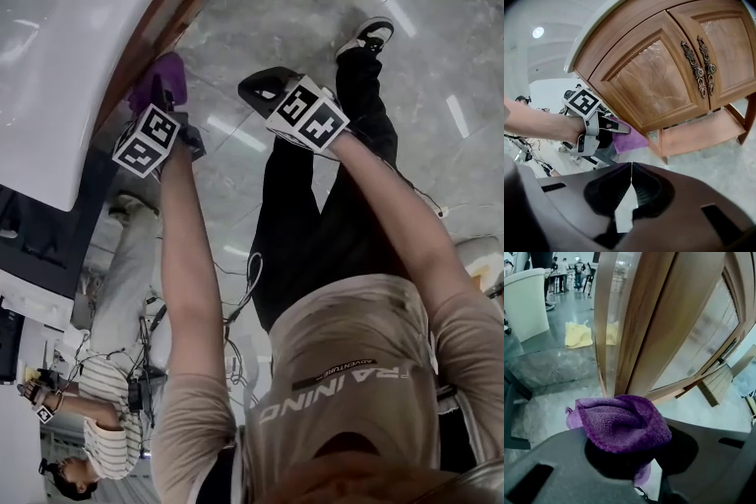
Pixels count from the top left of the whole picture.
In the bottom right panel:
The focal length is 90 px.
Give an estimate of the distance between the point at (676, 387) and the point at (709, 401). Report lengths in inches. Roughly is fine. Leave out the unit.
37
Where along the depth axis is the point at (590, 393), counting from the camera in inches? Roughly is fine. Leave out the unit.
23
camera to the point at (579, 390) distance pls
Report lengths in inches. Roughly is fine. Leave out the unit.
23
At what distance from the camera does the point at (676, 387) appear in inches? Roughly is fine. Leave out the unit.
9
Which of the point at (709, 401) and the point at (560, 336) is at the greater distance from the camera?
point at (709, 401)
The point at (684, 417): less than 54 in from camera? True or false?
true
